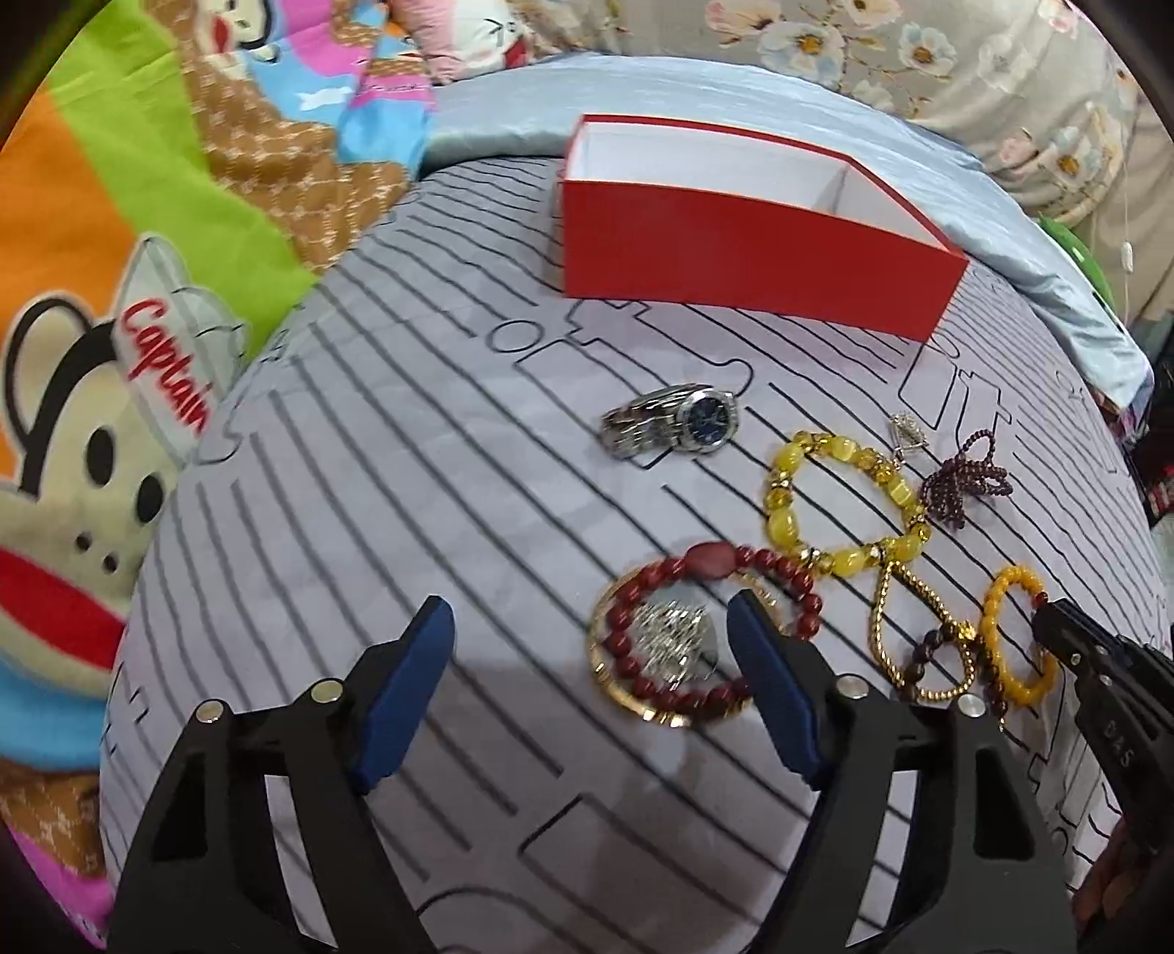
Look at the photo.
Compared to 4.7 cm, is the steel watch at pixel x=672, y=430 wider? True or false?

False

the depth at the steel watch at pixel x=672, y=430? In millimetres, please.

165

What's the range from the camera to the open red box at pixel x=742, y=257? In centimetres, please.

19.1

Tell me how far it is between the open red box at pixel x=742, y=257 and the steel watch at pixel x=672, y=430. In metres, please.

0.102

